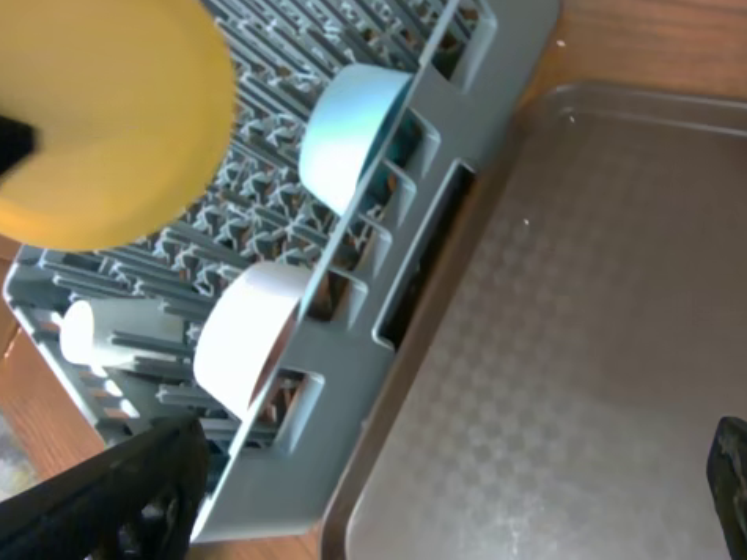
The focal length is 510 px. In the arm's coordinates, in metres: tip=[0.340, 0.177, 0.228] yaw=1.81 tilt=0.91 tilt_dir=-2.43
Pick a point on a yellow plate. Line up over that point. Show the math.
Yellow plate: at (98, 65)
Spot straight below the gripper: (666, 463)
Gap right in the picture ≈ -0.203 m
Gap up in the picture ≈ 0.184 m
Picture right, in the arm's axes = (cos(yaw), sin(yaw)) = (cos(1.81), sin(1.81)) = (-0.237, 0.972)
Picture up, in the arm's axes = (-sin(yaw), cos(yaw)) = (-0.972, -0.237)
Move = gap right × picture right + gap up × picture up = -0.203 × (-0.237, 0.972) + 0.184 × (-0.972, -0.237) = (-0.131, -0.241) m
New position = tip + move = (0.340, 0.177) + (-0.131, -0.241) = (0.209, -0.064) m
Length of the move = √((-0.131)² + (-0.241)²) = 0.274 m
Lined up already (within 0.02 m)? 0.274 ≥ 0.02, so no
